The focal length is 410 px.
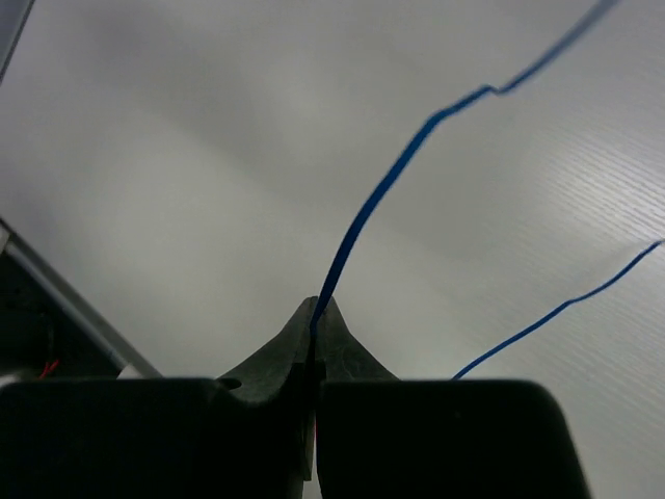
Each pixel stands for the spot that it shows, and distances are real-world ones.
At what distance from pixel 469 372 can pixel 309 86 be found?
23.2cm

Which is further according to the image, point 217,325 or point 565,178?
point 217,325

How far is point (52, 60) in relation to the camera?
408mm

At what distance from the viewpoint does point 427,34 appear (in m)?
0.278

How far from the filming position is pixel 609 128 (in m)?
0.239

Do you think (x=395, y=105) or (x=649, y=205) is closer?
(x=649, y=205)

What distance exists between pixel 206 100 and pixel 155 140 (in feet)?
0.200

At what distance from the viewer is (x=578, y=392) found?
24.2cm

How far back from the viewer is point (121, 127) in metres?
0.374

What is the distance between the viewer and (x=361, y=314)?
291mm

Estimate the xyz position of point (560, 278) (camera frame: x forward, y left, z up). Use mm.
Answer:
(247, -137, -15)

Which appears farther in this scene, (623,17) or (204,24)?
(204,24)

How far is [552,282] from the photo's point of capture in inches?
9.78

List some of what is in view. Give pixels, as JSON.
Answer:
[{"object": "thin blue cord", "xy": [358, 224]}]

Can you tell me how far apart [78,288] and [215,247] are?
16.2cm

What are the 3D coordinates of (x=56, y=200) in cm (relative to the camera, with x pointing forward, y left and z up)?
(40.1, 27.5, 5.2)

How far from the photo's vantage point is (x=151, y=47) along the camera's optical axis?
363 mm

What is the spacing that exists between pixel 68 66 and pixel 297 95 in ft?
0.848
